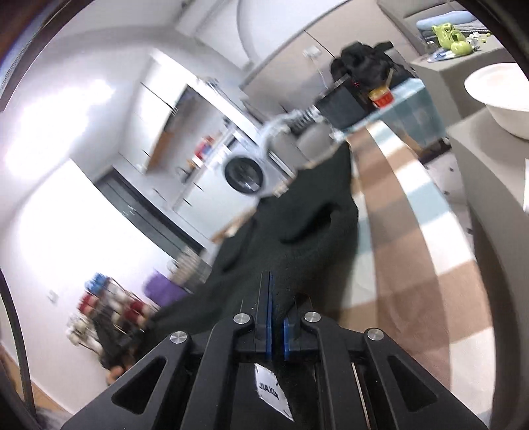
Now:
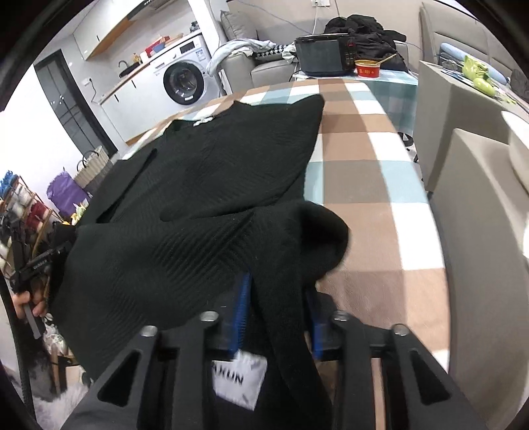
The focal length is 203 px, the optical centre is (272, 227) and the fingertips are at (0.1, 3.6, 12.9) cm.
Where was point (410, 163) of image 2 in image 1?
[430, 181]
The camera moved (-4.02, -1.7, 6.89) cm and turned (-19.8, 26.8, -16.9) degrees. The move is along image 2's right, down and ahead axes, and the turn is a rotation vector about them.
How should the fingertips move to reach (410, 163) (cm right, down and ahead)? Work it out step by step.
Match in image 1: (430, 181)
Lens distortion: too large to triangulate
Depth by eye ≈ 18.7 cm
Right of the camera ≈ 16.1 cm
Down from the camera ≈ -7.5 cm
Offset = (right, down, depth) - fingertips = (16.1, -7.5, 18.7) - (0.1, 3.6, 12.9) = (16.0, -11.1, 5.8) cm
Between the fingers? no
